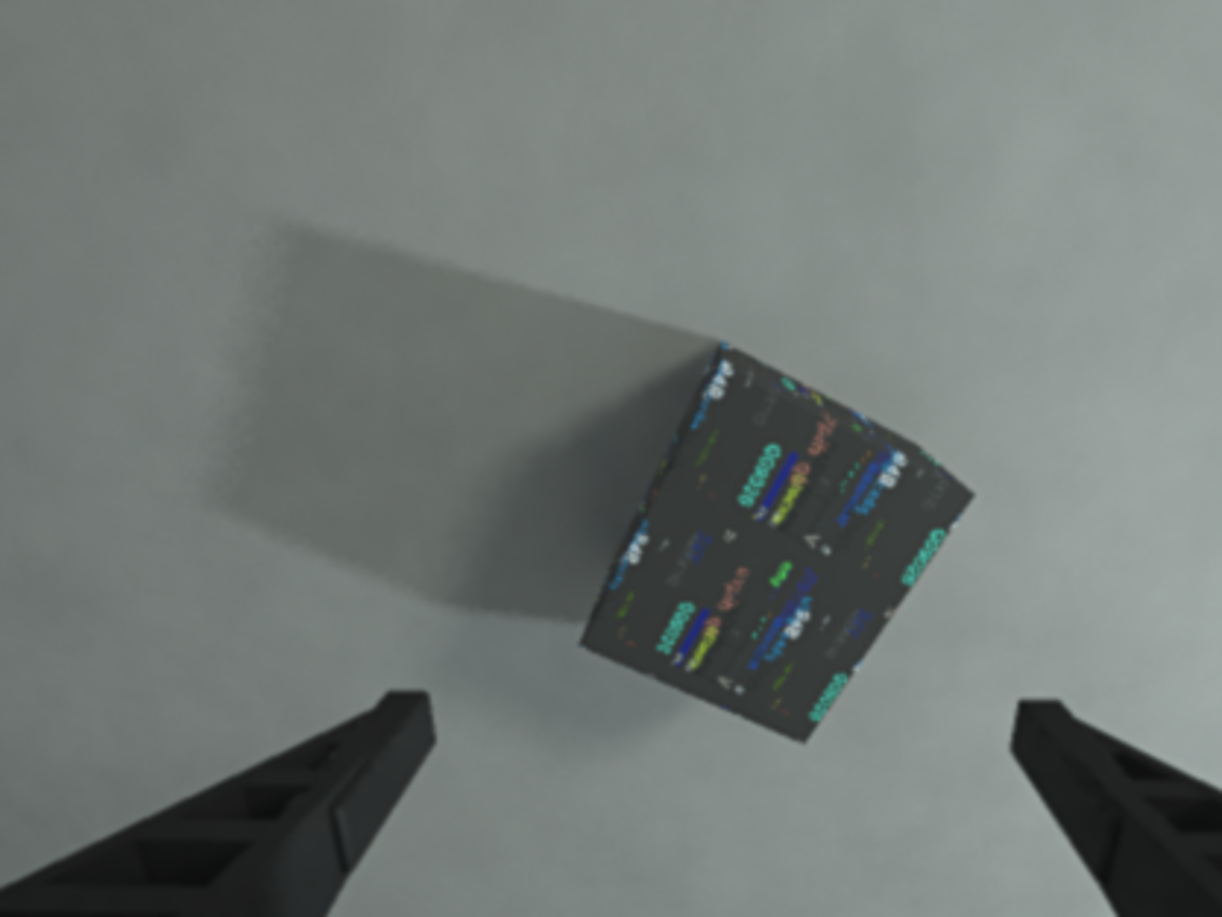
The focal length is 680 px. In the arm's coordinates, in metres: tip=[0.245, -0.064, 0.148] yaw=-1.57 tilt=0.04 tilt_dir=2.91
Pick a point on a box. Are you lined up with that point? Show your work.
Box: at (772, 549)
Spot straight below the gripper: (723, 516)
Offset right in the picture ≈ 0.014 m
Offset up in the picture ≈ -0.010 m
Picture right, in the arm's axes = (cos(yaw), sin(yaw)) = (cos(-1.57), sin(-1.57)) = (0.001, -1.000)
Picture up, in the arm's axes = (-sin(yaw), cos(yaw)) = (1.000, 0.001)
Move = offset right × picture right + offset up × picture up = 0.014 × (0.001, -1.000) + (-0.010) × (1.000, 0.001) = (-0.010, -0.014) m
New position = tip + move = (0.245, -0.064) + (-0.010, -0.014) = (0.235, -0.078) m
Distance to move = √((-0.010)² + (-0.014)²) = 0.017 m
Lined up (within 0.02 m)? 0.017 < 0.02, so yes
